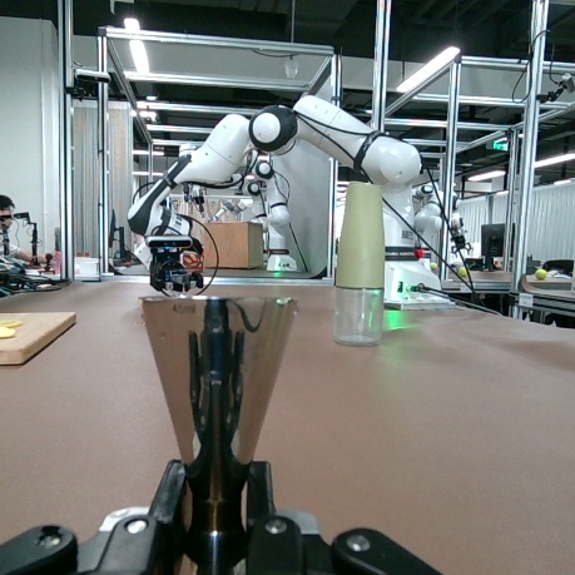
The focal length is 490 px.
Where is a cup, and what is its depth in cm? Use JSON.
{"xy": [360, 306], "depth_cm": 70.7}
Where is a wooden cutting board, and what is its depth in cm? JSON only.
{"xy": [16, 347], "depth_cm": 55.9}
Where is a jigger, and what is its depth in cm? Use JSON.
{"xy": [217, 347], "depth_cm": 11.6}
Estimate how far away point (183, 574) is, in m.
0.13
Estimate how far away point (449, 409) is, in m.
0.42
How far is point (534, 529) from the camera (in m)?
0.23
